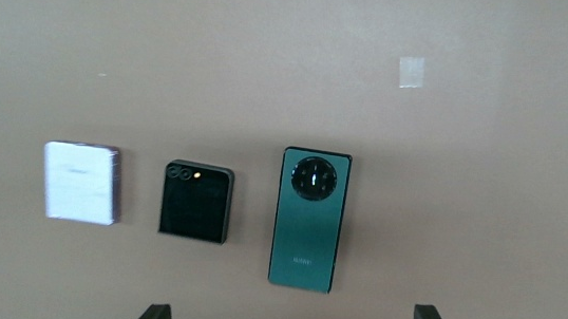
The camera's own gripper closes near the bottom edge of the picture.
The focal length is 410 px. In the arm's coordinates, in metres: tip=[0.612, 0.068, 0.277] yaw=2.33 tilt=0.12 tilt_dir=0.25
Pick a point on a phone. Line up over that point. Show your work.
Phone: at (314, 175)
Where the gripper would land: (324, 171)
Gap right in the picture ≈ -0.010 m
Gap up in the picture ≈ -0.005 m
Picture right, in the arm's axes = (cos(yaw), sin(yaw)) = (cos(2.33), sin(2.33)) = (-0.688, 0.725)
Picture up, in the arm's axes = (-sin(yaw), cos(yaw)) = (-0.725, -0.688)
Move = gap right × picture right + gap up × picture up = -0.010 × (-0.688, 0.725) + (-0.005) × (-0.725, -0.688) = (0.011, -0.004) m
Target = tip + move = (0.612, 0.068) + (0.011, -0.004) = (0.623, 0.064) m
Distance to move = √(0.011² + (-0.004)²) = 0.012 m
Lined up to begin with (within 0.02 m)? 0.012 < 0.02, so yes
